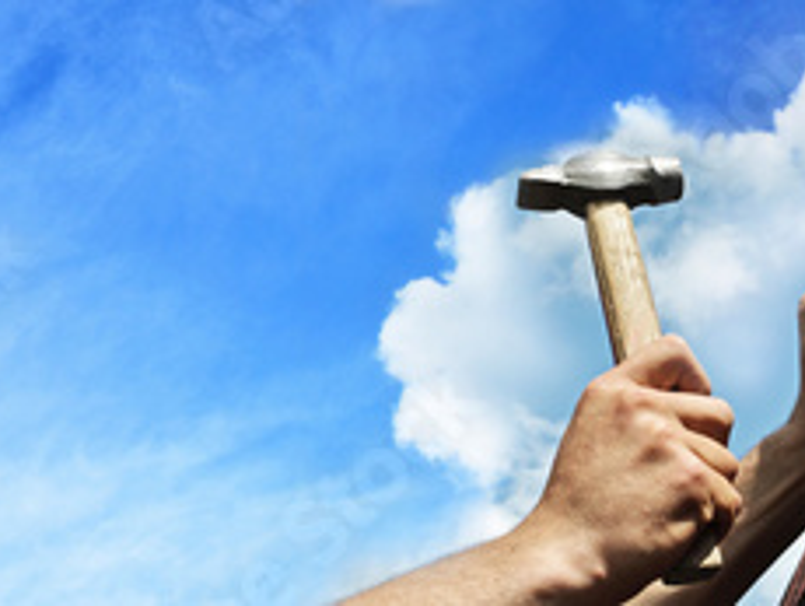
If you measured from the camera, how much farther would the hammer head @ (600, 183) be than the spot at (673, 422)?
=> 223 millimeters
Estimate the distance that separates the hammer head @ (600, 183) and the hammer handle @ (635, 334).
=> 120 millimeters
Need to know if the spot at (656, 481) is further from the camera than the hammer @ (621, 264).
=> nope
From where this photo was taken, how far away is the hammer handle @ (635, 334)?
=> 1046 millimeters
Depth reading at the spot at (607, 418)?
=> 911 millimeters
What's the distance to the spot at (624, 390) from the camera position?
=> 915 millimeters
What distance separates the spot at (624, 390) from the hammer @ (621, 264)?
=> 177 millimeters
